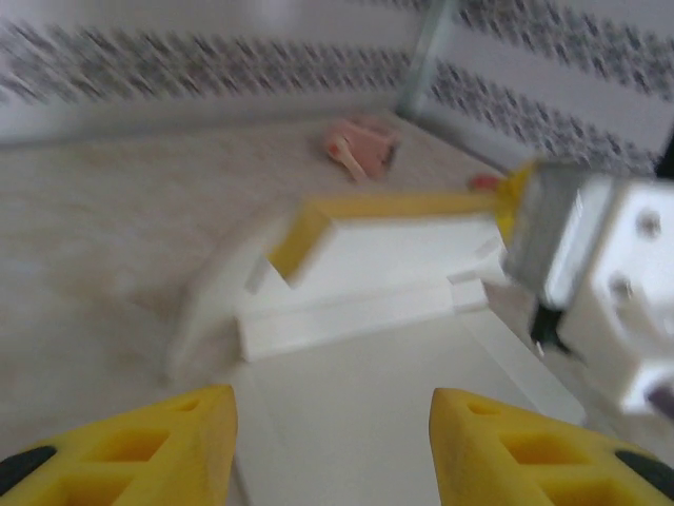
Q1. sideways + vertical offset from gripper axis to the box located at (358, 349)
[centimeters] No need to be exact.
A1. The in-plane displacement from the gripper axis to the box located at (358, 349) amounts to 2 centimetres to the right and 12 centimetres down.

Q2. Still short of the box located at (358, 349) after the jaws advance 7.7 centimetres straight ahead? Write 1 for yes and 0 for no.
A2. 1

